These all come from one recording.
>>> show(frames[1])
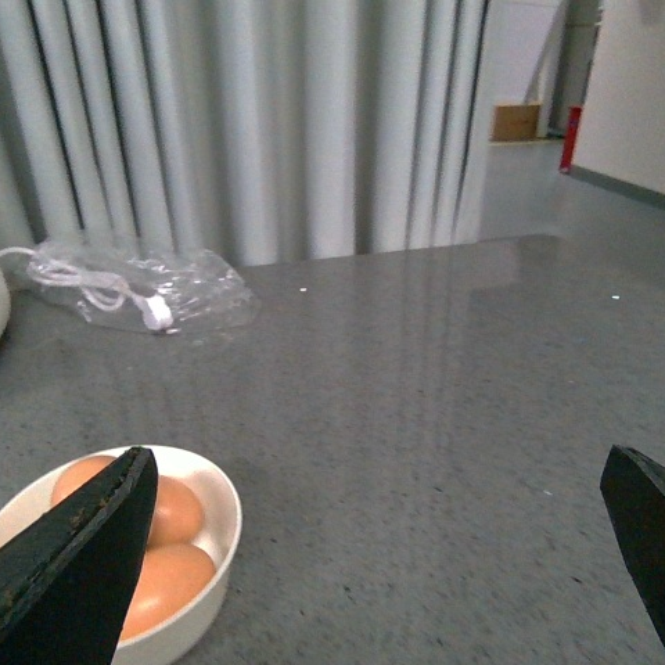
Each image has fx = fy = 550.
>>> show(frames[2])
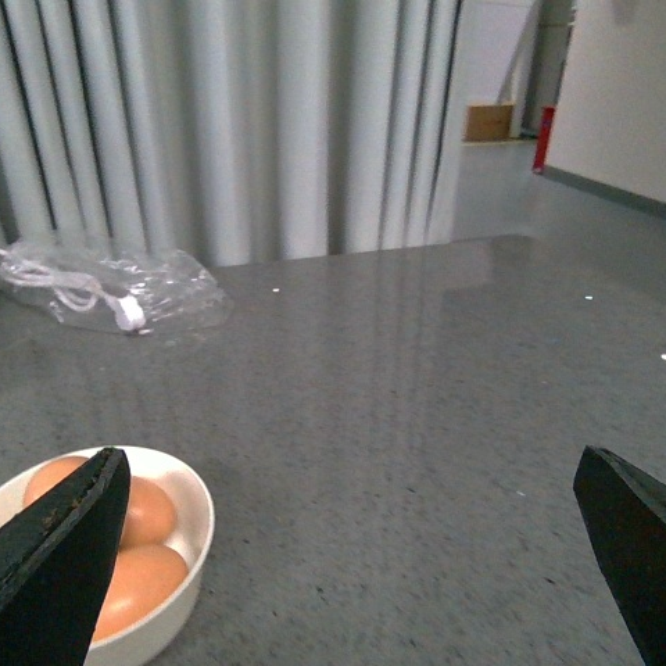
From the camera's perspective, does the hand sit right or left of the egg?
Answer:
Right
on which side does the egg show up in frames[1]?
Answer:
Left
